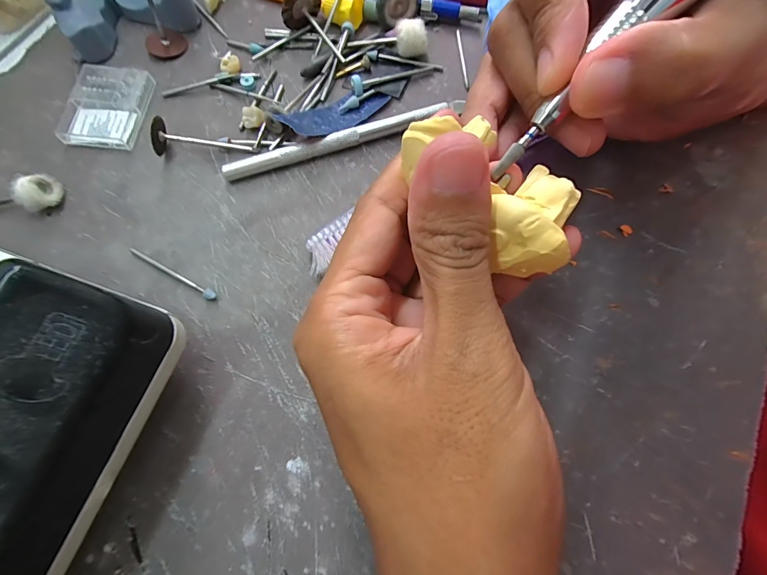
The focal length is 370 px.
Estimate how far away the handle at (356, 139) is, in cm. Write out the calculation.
Edges: (221, 175), (463, 104)
Physical size ≈ 12.5 cm
Size in pixels = √((463 − 221)² + (175 − 104)²) = 252 px
Distance = focal length × physical size / size in pixels = 370 × 12.5 / 252 = 18.4 cm
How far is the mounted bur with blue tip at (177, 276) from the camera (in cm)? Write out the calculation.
Edges: (131, 252), (216, 299)
Physical size ≈ 4.3 cm
Size in pixels = √((216 − 131)² + (299 − 252)²) = 97 px
Distance = focal length × physical size / size in pixels = 370 × 4.3 / 97 = 16.4 cm
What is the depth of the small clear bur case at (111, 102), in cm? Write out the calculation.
Edges: (120, 68), (90, 147)
Physical size ≈ 4.3 cm
Size in pixels = √((120 − 90)² + (147 − 68)²) = 85 px
Distance = focal length × physical size / size in pixels = 370 × 4.3 / 85 = 18.7 cm
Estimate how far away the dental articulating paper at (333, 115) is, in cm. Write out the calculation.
Edges: (282, 124), (392, 97)
Physical size ≈ 5.7 cm
Size in pixels = √((392 − 282)² + (124 − 97)²) = 113 px
Distance = focal length × physical size / size in pixels = 370 × 5.7 / 113 = 18.7 cm
